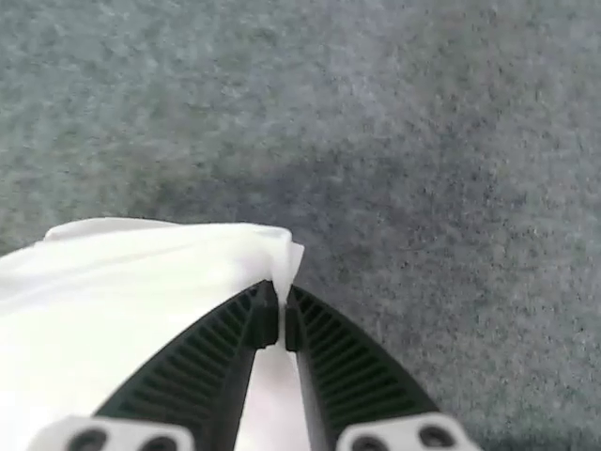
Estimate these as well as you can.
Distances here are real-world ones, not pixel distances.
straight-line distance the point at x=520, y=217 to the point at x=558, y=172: 3.4 cm
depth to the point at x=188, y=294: 16.3 cm
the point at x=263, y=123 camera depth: 21.8 cm
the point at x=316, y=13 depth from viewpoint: 22.4 cm
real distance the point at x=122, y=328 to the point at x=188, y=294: 3.0 cm
